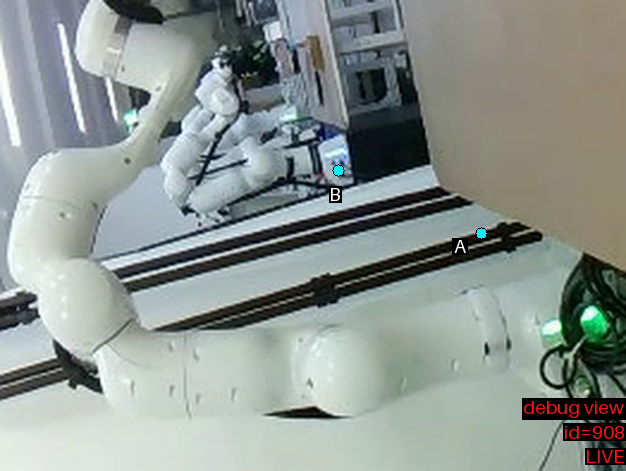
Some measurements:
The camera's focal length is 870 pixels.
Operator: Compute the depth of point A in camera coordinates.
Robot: Approximately 1.78 m
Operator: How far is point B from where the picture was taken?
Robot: Approximately 3.27 m
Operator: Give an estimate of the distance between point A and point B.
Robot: Approximately 1.53 m
